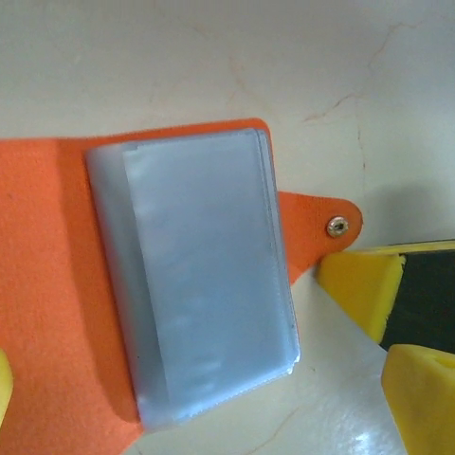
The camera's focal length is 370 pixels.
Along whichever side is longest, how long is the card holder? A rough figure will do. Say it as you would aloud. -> Nine centimetres
